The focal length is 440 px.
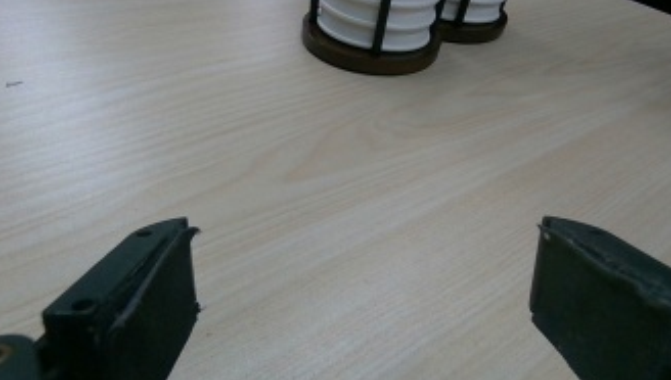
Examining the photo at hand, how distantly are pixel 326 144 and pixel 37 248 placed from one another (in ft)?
0.457

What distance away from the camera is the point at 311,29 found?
0.299 m

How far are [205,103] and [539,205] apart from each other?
18.8 cm

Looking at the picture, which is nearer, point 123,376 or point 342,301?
point 123,376

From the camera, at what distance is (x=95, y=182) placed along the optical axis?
0.644ft

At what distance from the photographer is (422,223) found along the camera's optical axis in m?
0.201

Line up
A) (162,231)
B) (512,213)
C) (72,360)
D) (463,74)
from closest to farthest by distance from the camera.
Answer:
(72,360) < (162,231) < (512,213) < (463,74)

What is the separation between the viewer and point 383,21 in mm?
270

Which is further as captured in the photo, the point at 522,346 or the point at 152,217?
the point at 152,217

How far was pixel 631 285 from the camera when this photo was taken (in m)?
0.070

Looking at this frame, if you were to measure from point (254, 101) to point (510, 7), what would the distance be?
1.031 ft

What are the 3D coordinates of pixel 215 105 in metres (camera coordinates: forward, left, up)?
(0.255, 0.069, 0.049)

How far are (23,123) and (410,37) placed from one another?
228 millimetres

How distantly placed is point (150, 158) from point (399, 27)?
0.170 meters

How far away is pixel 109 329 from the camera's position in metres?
0.060

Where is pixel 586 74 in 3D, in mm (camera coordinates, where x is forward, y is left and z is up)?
(347, -193, 89)

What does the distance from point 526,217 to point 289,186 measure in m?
0.114

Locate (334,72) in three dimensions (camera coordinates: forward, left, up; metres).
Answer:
(0.296, 0.001, 0.078)

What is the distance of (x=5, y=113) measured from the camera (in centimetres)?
22.7

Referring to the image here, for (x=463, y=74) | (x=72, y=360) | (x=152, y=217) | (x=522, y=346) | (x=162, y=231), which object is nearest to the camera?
(x=72, y=360)

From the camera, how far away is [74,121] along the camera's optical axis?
0.747 feet

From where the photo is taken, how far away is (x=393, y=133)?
0.830 ft

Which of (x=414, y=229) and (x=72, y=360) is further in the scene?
(x=414, y=229)
